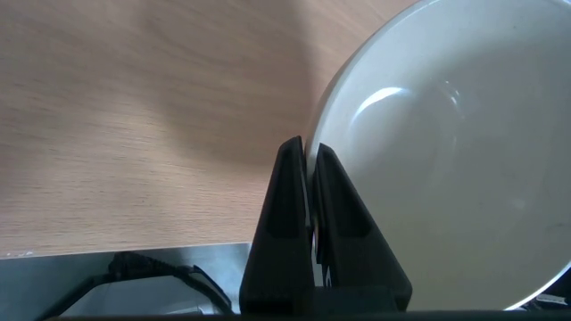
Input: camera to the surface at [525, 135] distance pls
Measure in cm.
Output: 14.9 centimeters.
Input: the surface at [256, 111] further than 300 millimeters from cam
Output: No.
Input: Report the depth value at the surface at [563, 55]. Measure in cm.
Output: 12.4 centimeters.
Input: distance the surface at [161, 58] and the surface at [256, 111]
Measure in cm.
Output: 6.0 centimeters.
